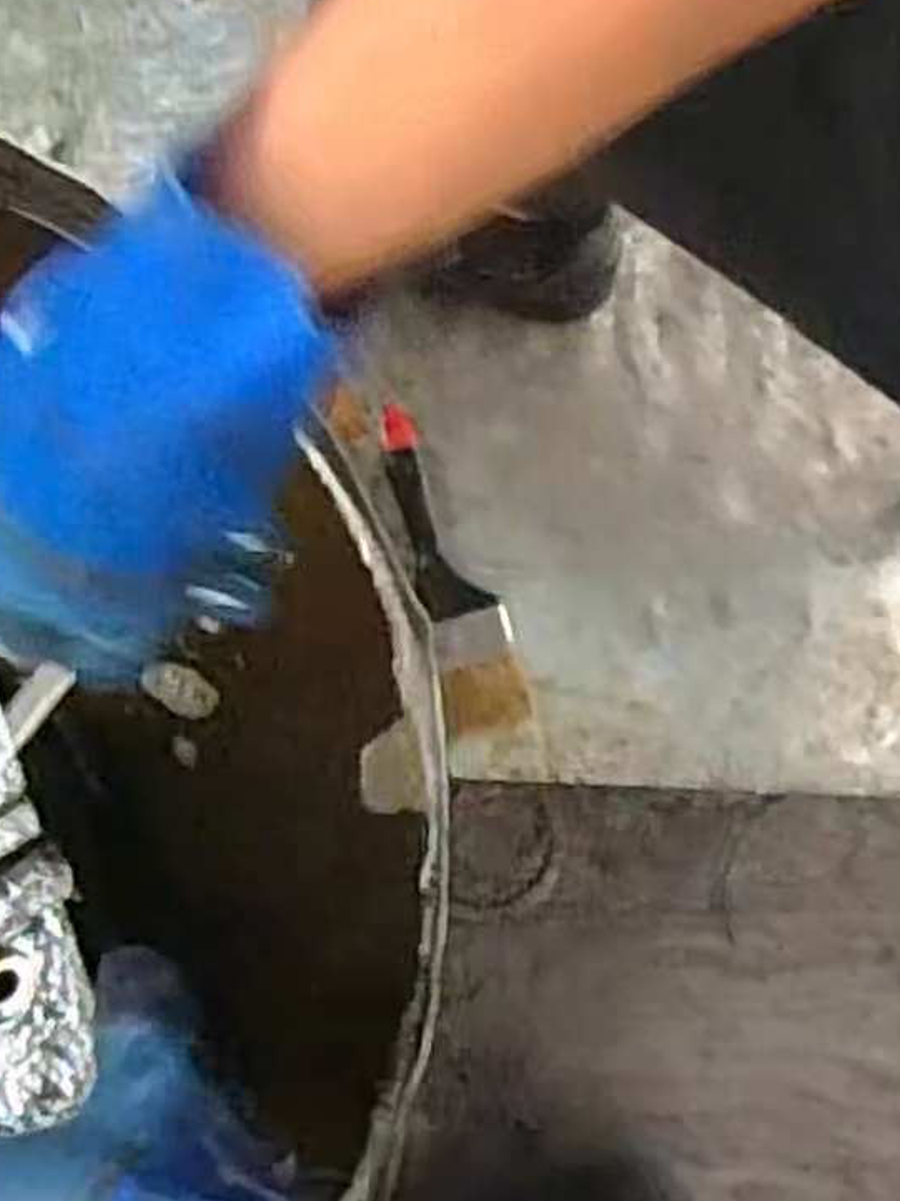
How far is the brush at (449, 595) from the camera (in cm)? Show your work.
Opposite edges: (395, 403), (483, 739)
Real size parallel to the image plane ≈ 21.5 cm
Size in pixels = √((483 - 395)² + (739 - 403)²) = 347 px
Focal length ≈ 1290 px
Depth = focal length · real size / size in pixels = 1290 · 21.5 / 347 = 79.9 cm
